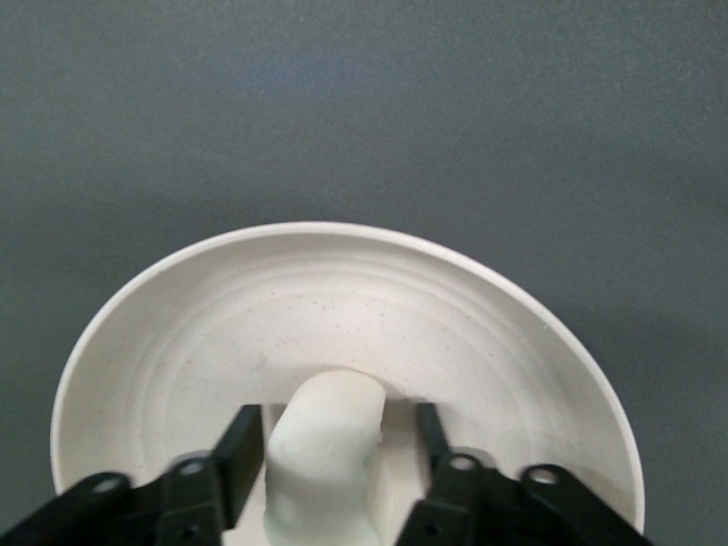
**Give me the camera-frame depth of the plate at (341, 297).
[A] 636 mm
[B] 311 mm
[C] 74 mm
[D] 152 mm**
D

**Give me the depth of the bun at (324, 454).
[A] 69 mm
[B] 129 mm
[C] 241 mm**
B

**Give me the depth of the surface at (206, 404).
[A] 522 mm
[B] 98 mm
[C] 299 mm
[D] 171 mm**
D

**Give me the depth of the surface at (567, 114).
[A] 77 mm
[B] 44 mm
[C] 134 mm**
C

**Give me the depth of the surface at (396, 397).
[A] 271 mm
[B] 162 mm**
B

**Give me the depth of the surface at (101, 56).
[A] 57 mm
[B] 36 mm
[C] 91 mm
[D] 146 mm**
D

